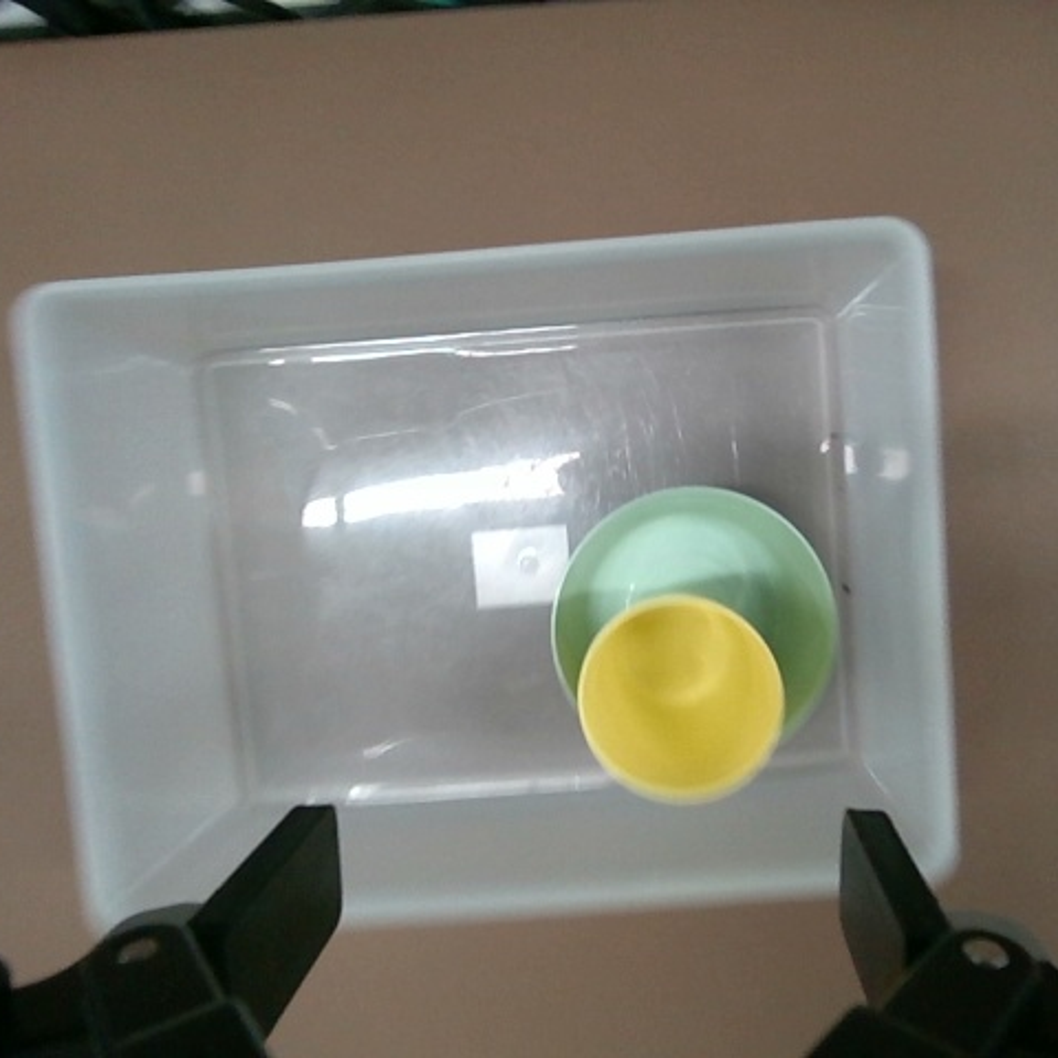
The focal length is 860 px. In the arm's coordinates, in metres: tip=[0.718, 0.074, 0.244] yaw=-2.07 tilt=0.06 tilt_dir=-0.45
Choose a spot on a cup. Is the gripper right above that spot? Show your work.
Cup: at (679, 699)
Where the gripper would land: (620, 683)
Offset right in the picture ≈ 0.024 m
Offset up in the picture ≈ -0.010 m
Picture right, in the arm's axes = (cos(yaw), sin(yaw)) = (cos(-2.07), sin(-2.07)) = (-0.479, -0.878)
Picture up, in the arm's axes = (-sin(yaw), cos(yaw)) = (0.878, -0.479)
Move = offset right × picture right + offset up × picture up = 0.024 × (-0.479, -0.878) + (-0.010) × (0.878, -0.479) = (-0.020, -0.016) m
Goal = tip + move = (0.718, 0.074) + (-0.020, -0.016) = (0.698, 0.058) m
Distance to move = √((-0.020)² + (-0.016)²) = 0.026 m
Lined up (within 0.02 m)? 0.026 ≥ 0.02, so no
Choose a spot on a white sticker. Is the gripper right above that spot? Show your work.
White sticker: at (519, 569)
Where the gripper would land: (620, 683)
Offset right in the picture ≈ -0.049 m
Offset up in the picture ≈ 0.043 m
Picture right, in the arm's axes = (cos(yaw), sin(yaw)) = (cos(-2.07), sin(-2.07)) = (-0.479, -0.878)
Picture up, in the arm's axes = (-sin(yaw), cos(yaw)) = (0.878, -0.479)
Move = offset right × picture right + offset up × picture up = -0.049 × (-0.479, -0.878) + 0.043 × (0.878, -0.479) = (0.061, 0.022) m
Goal = tip + move = (0.718, 0.074) + (0.061, 0.022) = (0.779, 0.096) m
Distance to move = √(0.061² + 0.022²) = 0.065 m
Lined up (within 0.02 m)? 0.065 ≥ 0.02, so no
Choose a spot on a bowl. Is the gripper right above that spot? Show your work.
Bowl: at (726, 549)
Where the gripper would land: (620, 683)
Offset right in the picture ≈ 0.046 m
Offset up in the picture ≈ 0.051 m
Picture right, in the arm's axes = (cos(yaw), sin(yaw)) = (cos(-2.07), sin(-2.07)) = (-0.479, -0.878)
Picture up, in the arm's axes = (-sin(yaw), cos(yaw)) = (0.878, -0.479)
Move = offset right × picture right + offset up × picture up = 0.046 × (-0.479, -0.878) + 0.051 × (0.878, -0.479) = (0.023, -0.065) m
Goal = tip + move = (0.718, 0.074) + (0.023, -0.065) = (0.741, 0.009) m
Distance to move = √(0.023² + (-0.065)²) = 0.069 m
Lined up (within 0.02 m)? 0.069 ≥ 0.02, so no
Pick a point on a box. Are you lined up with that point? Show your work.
Box: at (122, 549)
Where the gripper would land: (620, 683)
Offset right in the picture ≈ -0.200 m
Offset up in the picture ≈ 0.057 m
Picture right, in the arm's axes = (cos(yaw), sin(yaw)) = (cos(-2.07), sin(-2.07)) = (-0.479, -0.878)
Picture up, in the arm's axes = (-sin(yaw), cos(yaw)) = (0.878, -0.479)
Move = offset right × picture right + offset up × picture up = -0.200 × (-0.479, -0.878) + 0.057 × (0.878, -0.479) = (0.146, 0.148) m
Goal = tip + move = (0.718, 0.074) + (0.146, 0.148) = (0.864, 0.222) m
Distance to move = √(0.146² + 0.148²) = 0.208 m
Lined up (within 0.02 m)? 0.208 ≥ 0.02, so no
